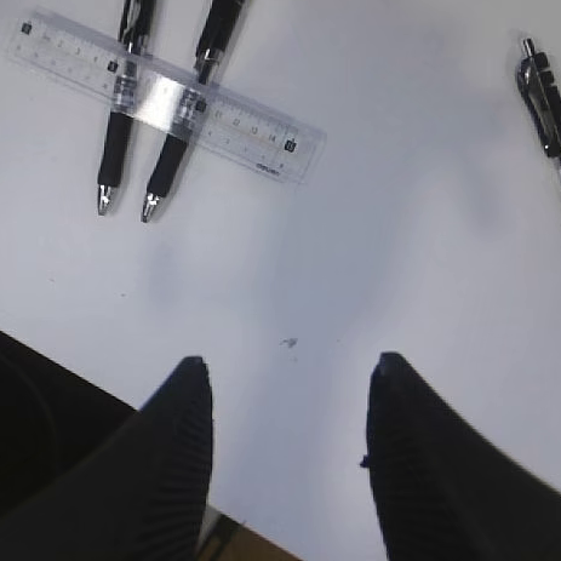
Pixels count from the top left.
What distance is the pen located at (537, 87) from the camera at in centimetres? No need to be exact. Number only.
29
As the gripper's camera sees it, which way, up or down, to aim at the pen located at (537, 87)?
up
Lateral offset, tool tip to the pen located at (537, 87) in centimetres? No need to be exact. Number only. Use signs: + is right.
12
